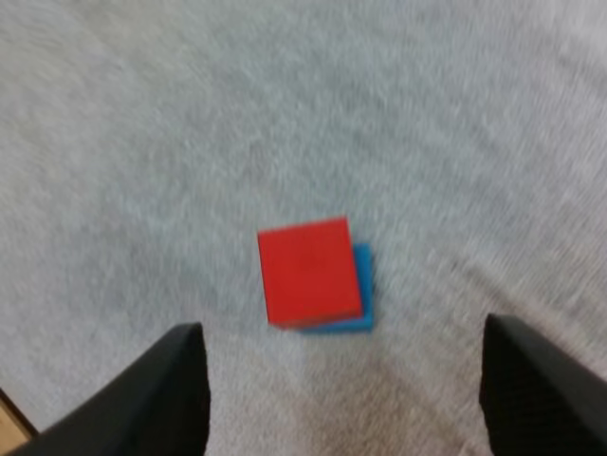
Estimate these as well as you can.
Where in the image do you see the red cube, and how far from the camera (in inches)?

(308, 271), 10.1 inches

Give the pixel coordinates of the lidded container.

I can't find the lidded container in this picture.

